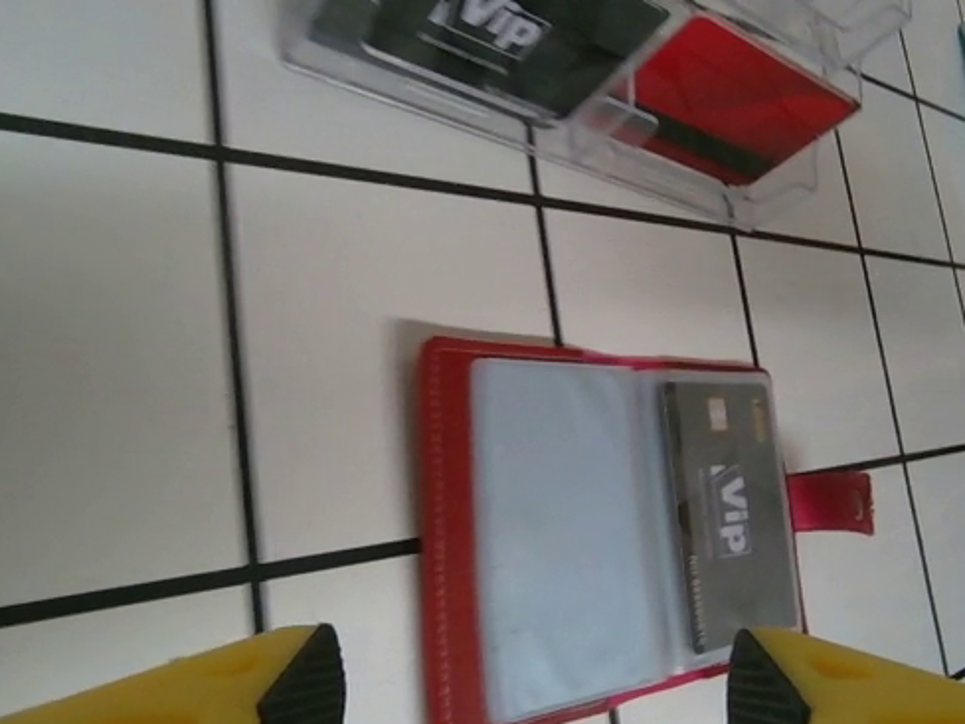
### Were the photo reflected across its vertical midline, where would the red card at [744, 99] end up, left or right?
Left.

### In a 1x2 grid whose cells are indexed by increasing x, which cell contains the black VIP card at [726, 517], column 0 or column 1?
Column 1.

